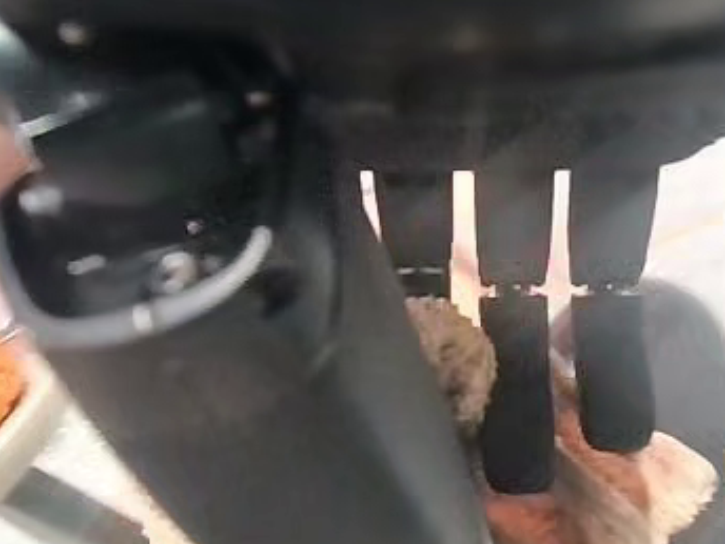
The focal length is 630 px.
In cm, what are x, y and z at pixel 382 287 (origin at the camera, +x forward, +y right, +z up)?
(5.9, 0.2, -0.1)

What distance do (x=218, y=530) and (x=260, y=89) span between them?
0.132 ft

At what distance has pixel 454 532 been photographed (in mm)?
67

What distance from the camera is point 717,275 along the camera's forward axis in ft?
0.616

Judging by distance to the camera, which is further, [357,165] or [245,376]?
[357,165]

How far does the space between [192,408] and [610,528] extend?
0.246 feet

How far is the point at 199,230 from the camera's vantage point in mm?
54

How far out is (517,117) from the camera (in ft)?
0.203

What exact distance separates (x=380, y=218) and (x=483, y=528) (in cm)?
5.1

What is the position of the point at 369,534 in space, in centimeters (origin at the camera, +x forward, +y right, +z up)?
(6.2, 0.1, -2.6)

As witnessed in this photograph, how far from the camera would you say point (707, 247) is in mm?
199

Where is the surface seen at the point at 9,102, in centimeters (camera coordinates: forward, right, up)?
(5.8, -2.8, 1.3)

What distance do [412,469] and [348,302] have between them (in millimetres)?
19

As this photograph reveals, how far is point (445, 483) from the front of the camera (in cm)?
6.6

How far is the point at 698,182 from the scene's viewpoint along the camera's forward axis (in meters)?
0.223

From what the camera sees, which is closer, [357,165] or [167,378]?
[167,378]

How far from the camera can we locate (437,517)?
2.54 inches

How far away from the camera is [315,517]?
0.060 metres
